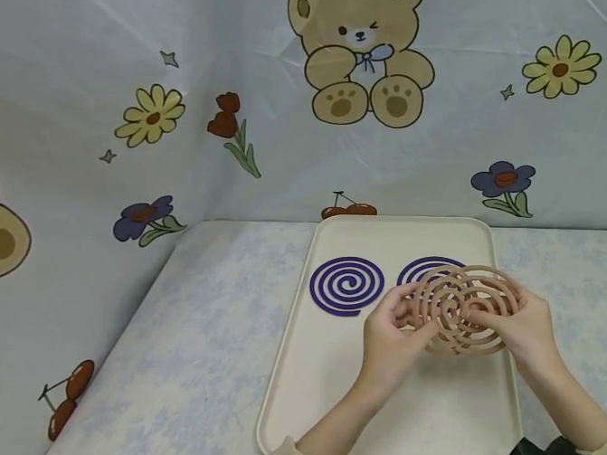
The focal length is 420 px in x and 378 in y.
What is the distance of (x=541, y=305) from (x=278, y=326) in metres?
0.364

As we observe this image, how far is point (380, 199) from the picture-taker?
2.356ft

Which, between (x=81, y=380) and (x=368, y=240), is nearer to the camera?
(x=81, y=380)

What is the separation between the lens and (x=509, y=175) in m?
0.601

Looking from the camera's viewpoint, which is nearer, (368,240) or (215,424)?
(215,424)

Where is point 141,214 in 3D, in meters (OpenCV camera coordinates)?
(-0.225, -0.021, 0.685)

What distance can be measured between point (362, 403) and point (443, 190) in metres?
0.398

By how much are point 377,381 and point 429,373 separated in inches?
5.92

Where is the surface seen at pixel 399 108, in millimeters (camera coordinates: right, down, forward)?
(132, -185, 576)

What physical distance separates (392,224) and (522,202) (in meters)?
0.228

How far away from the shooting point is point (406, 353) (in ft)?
1.365

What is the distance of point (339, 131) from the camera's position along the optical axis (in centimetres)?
62.7

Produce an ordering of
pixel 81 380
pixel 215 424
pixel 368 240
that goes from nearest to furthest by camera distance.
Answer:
pixel 215 424 → pixel 81 380 → pixel 368 240

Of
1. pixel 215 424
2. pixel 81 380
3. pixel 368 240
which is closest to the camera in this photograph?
pixel 215 424

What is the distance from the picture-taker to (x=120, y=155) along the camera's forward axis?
549 mm

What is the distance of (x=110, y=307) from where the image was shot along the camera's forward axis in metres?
0.669

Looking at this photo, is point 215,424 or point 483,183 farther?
point 483,183

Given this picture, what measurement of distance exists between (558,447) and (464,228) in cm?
40.5

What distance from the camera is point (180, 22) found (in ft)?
1.674

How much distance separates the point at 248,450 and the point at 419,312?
0.865 ft

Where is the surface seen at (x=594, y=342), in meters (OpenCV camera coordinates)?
(0.388, 0.176, 0.505)

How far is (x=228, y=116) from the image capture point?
26.97 inches

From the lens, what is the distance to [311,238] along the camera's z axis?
0.759m
